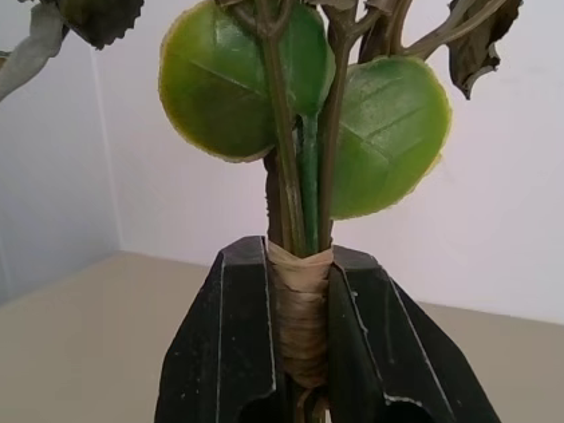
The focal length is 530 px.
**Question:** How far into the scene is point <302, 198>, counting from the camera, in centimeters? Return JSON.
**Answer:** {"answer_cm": 8.5}

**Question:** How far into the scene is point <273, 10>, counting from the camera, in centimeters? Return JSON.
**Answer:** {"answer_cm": 7.9}

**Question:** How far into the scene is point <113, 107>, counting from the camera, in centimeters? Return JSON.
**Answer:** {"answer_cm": 78.4}

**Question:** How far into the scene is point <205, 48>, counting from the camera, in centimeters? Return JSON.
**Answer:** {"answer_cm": 8.0}

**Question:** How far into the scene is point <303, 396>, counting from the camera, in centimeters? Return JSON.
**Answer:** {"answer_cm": 8.7}

